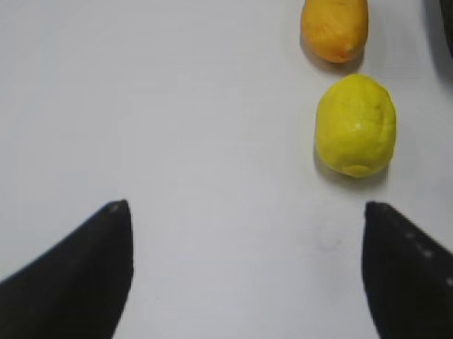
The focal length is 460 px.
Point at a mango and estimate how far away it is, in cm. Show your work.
Position in the image: (336, 12)
Edge pixels: (301, 12), (369, 18)
Apparent size = sqrt((369 - 301)^2 + (18 - 12)^2) = 68 px
Real size: about 6.6 cm
Depth = focal length * real size / apparent size = 460 * 6.6 / 68 = 44.6 cm
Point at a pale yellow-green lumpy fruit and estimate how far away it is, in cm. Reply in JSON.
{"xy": [355, 127], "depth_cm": 34.8}
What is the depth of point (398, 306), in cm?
9.6
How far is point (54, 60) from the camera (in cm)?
48.0
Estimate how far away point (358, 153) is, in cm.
34.9
